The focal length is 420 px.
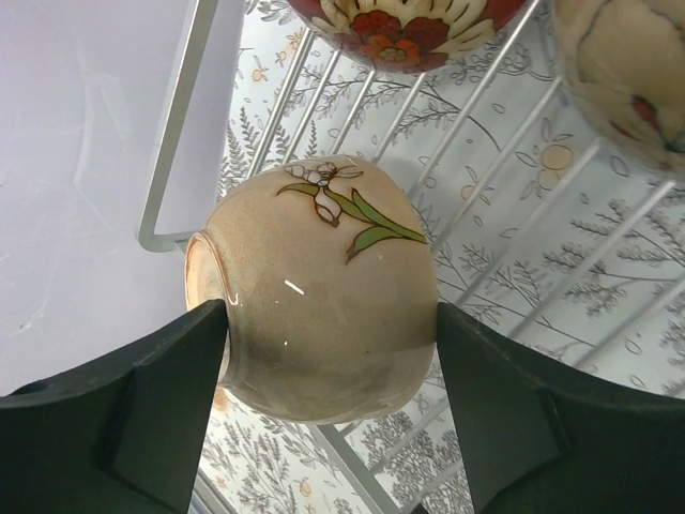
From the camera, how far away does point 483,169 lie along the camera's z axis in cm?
20.4

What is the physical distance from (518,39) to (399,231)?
0.114 metres

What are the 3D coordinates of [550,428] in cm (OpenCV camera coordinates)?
(3.7, 2.9, 7.1)

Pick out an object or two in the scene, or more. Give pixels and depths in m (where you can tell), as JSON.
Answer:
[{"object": "red floral bowl", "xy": [407, 24], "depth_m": 0.135}, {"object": "silver wire dish rack", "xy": [528, 224]}, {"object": "beige bowl", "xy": [322, 258], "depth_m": 0.134}]

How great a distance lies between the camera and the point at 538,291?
0.197 meters

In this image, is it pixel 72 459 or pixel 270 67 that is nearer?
pixel 72 459

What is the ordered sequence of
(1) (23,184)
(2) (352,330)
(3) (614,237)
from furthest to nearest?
(1) (23,184) > (3) (614,237) > (2) (352,330)

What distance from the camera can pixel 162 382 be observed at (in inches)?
3.65

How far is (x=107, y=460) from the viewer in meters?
0.071

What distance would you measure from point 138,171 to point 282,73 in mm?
143

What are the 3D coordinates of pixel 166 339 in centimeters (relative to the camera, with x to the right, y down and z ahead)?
(-4.2, 2.0, 10.4)

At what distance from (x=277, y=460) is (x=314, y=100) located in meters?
0.284

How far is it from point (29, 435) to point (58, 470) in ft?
0.037

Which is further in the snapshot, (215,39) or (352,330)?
(215,39)

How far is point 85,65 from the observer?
0.275m

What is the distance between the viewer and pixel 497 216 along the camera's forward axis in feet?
0.667

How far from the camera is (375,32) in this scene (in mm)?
141

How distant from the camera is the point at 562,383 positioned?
7.8cm
